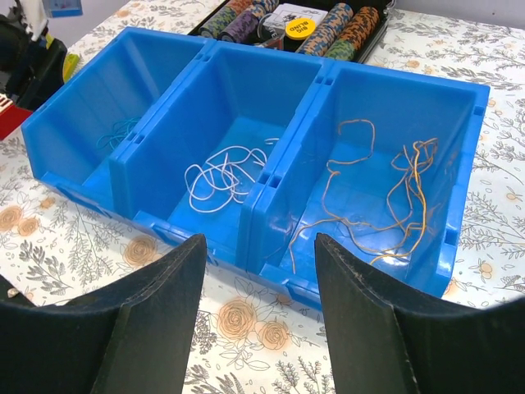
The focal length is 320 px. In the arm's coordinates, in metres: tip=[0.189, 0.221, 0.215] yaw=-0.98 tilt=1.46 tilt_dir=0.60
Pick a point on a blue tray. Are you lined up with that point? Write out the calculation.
Blue tray: pixel (410, 80)
Spot straight below the gripper: (293, 332)
Error right in the picture ≈ 0.137 m
Error up in the picture ≈ 0.209 m
Picture right, in the arm's axes = (cos(yaw), sin(yaw)) = (cos(-0.98), sin(-0.98)) = (0.557, -0.830)
Picture up, in the arm's axes = (-sin(yaw), cos(yaw)) = (0.830, 0.557)
Move = error right × picture right + error up × picture up = 0.137 × (0.557, -0.830) + 0.209 × (0.830, 0.557) = (0.250, 0.003) m
New position = tip + move = (0.189, 0.221) + (0.250, 0.003) = (0.439, 0.224) m
Length of the move = √(0.250² + 0.003²) = 0.250 m
Lined up (within 0.02 m)? 0.250 ≥ 0.02, so no
